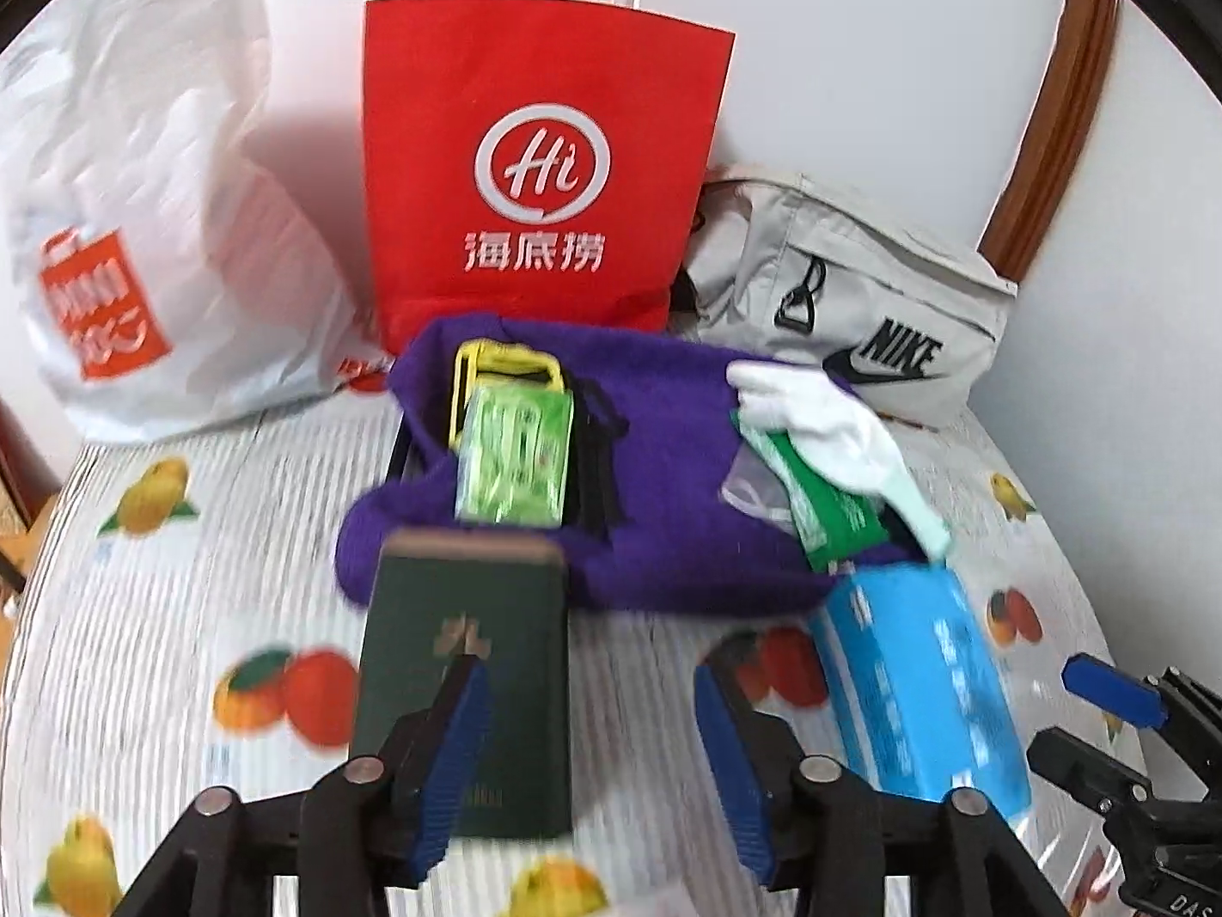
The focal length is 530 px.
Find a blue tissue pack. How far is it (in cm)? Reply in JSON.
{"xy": [917, 695], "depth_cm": 20.9}
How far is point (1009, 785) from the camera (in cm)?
18.1
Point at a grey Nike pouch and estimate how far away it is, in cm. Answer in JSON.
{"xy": [803, 272], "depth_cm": 35.2}
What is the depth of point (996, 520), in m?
0.391
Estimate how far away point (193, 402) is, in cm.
25.9
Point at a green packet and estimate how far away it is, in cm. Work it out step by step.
Pixel: (516, 436)
Endpoints: (458, 448), (568, 459)
Size in pixels = sqrt((568 - 458)^2 + (459 - 448)^2) = 111 px
Real size: about 5.8 cm
Distance from the camera = focal length * real size / size in pixels = 530 * 5.8 / 111 = 27.7 cm
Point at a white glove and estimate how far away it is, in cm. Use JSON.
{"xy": [836, 431], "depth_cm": 29.7}
